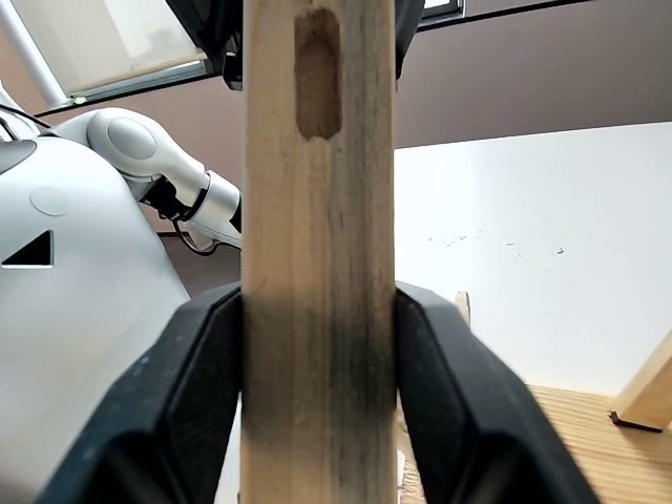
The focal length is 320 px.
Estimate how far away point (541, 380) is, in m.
0.335
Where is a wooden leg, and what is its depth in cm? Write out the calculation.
Location: (318, 251)
Endpoints: (243, 252), (393, 252)
Size in pixels = 393 - 243 = 150 px
Physical size ≈ 4.1 cm
Depth = focal length · physical size / size in pixels = 320 · 4.1 / 150 = 8.7 cm
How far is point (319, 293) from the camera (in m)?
0.083
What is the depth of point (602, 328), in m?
0.366
